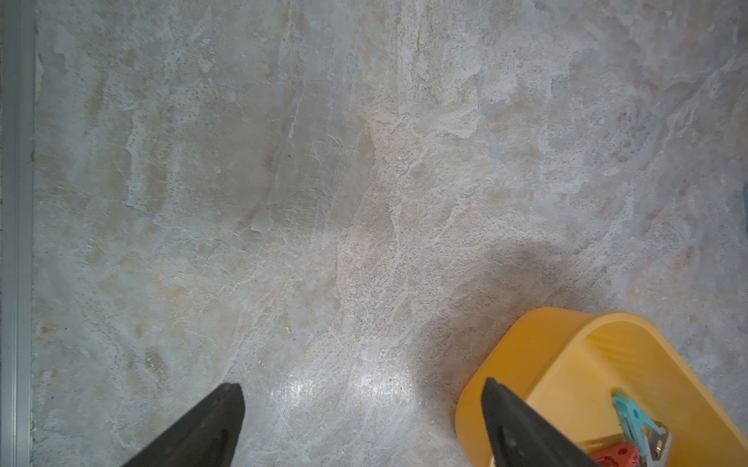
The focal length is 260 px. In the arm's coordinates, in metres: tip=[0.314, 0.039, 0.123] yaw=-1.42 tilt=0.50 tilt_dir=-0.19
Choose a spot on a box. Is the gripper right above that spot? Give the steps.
Box: pixel (526, 343)
Going straight down, the gripper lands at: (339, 311)
Offset right in the picture ≈ 0.135 m
Offset up in the picture ≈ -0.019 m
Picture right, in the arm's axes = (cos(yaw), sin(yaw)) = (cos(-1.42), sin(-1.42)) = (0.150, -0.989)
Picture up, in the arm's axes = (-sin(yaw), cos(yaw)) = (0.989, 0.150)
Move = offset right × picture right + offset up × picture up = 0.135 × (0.150, -0.989) + (-0.019) × (0.989, 0.150) = (0.001, -0.136) m
Goal = tip + move = (0.314, 0.039) + (0.001, -0.136) = (0.315, -0.097) m
Length of the move = √(0.001² + (-0.136)²) = 0.136 m
Lined up (within 0.02 m)? 0.136 ≥ 0.02, so no
